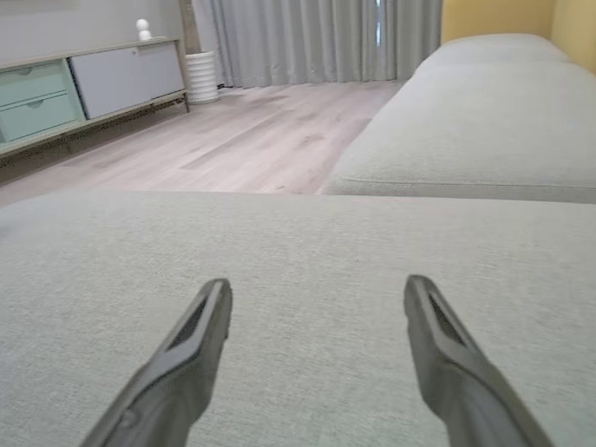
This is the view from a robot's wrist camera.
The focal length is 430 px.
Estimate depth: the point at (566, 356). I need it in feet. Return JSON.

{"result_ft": 0.7}

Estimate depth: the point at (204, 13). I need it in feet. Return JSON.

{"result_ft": 12.6}

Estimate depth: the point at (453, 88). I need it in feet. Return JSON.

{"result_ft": 3.4}

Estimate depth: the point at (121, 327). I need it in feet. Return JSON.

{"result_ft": 1.0}

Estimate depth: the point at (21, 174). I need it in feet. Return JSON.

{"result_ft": 7.2}

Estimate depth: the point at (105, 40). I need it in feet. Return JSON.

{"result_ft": 9.5}

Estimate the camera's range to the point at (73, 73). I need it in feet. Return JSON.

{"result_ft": 7.5}

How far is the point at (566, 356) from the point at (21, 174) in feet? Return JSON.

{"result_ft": 8.2}

